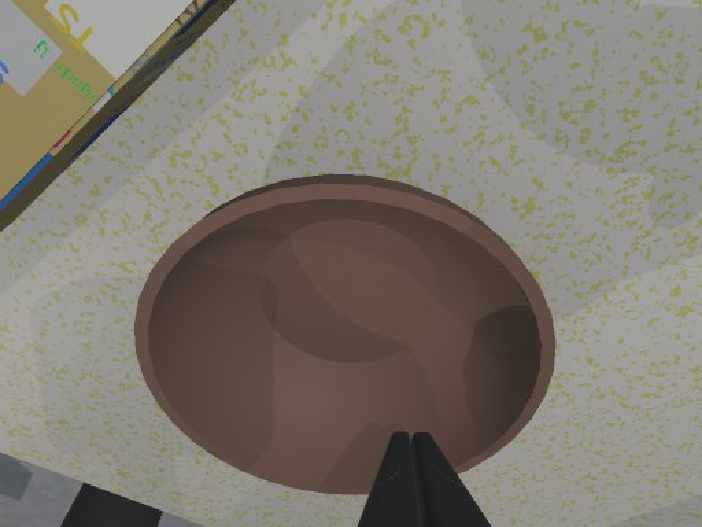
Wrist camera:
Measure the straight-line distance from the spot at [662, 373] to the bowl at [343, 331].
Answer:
Roughly 9.9 centimetres.
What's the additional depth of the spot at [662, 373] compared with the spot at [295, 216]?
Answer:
Roughly 3.2 centimetres.
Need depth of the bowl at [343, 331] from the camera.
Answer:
Roughly 14.4 centimetres.
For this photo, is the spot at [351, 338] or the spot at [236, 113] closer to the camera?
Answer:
The spot at [236, 113].
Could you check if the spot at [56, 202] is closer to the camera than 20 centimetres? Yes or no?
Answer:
Yes.
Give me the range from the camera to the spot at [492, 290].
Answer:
Roughly 12.0 centimetres.
